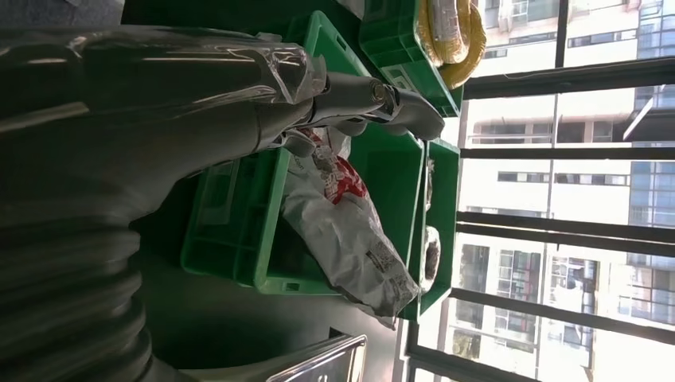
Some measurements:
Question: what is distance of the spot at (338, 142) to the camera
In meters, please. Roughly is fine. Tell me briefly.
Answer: Around 0.47m.

